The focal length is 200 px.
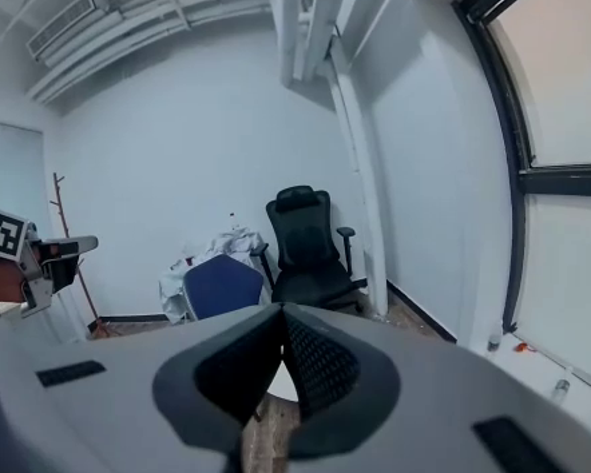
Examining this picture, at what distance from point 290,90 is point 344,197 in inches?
41.04

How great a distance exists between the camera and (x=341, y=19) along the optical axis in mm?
840

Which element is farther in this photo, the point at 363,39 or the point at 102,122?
the point at 102,122

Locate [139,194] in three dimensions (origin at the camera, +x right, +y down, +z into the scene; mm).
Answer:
(-1425, -345, 1530)

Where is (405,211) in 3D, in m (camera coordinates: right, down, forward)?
(0.705, -0.142, 1.204)

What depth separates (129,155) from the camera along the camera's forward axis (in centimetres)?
144.2

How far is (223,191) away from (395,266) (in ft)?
4.97

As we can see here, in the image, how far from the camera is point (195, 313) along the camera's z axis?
688 millimetres

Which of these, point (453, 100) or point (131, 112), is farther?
point (131, 112)

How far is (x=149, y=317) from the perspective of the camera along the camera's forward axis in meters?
1.82

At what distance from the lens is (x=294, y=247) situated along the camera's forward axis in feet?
5.14

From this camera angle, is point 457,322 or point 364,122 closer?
point 457,322

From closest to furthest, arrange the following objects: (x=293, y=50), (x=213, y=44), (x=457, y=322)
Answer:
1. (x=457, y=322)
2. (x=293, y=50)
3. (x=213, y=44)

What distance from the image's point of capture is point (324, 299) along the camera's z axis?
1143 millimetres

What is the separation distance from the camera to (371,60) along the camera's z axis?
0.96m

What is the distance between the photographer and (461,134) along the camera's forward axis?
0.61 m

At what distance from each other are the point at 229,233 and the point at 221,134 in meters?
0.85

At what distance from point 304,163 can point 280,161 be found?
0.20 meters

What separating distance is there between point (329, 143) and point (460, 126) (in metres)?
1.11

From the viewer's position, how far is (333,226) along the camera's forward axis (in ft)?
5.67

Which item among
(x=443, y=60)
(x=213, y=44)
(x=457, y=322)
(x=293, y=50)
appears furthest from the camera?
(x=213, y=44)

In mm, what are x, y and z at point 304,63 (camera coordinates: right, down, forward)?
(83, -1308, 1204)

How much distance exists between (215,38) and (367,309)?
274.8cm
